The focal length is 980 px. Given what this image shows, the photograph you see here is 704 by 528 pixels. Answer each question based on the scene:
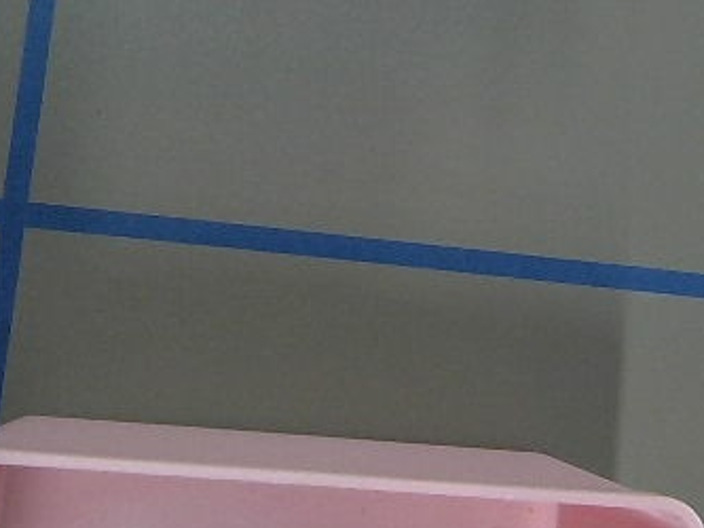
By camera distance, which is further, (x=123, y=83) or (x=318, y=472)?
(x=123, y=83)

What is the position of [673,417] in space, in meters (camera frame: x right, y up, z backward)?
(0.136, -0.064, -0.428)

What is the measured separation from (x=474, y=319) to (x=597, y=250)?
0.200ft

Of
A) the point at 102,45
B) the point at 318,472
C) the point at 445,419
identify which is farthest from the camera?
the point at 445,419

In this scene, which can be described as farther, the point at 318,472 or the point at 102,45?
the point at 102,45

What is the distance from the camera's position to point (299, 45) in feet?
1.309

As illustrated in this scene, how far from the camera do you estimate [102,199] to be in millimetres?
391

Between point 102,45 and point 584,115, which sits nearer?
point 102,45

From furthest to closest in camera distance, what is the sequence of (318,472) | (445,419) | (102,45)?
(445,419) → (102,45) → (318,472)

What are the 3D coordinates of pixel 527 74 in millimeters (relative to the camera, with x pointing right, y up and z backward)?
(75, 81, -413)

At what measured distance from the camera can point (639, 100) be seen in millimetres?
421

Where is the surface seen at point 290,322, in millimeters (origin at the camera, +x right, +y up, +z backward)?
(-25, -24, -403)

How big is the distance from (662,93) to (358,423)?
19.2 centimetres

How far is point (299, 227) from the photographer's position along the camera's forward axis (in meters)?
0.402

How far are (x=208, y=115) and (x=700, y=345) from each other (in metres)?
0.231

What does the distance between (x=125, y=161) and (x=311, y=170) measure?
0.250 ft

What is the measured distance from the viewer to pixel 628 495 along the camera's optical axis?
0.317 meters

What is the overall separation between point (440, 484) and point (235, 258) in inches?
5.39

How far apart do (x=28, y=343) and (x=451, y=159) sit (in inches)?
7.40

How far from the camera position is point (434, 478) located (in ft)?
1.030

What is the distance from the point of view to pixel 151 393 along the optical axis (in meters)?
0.397

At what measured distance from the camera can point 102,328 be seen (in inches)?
15.46

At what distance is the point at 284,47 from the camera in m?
0.398
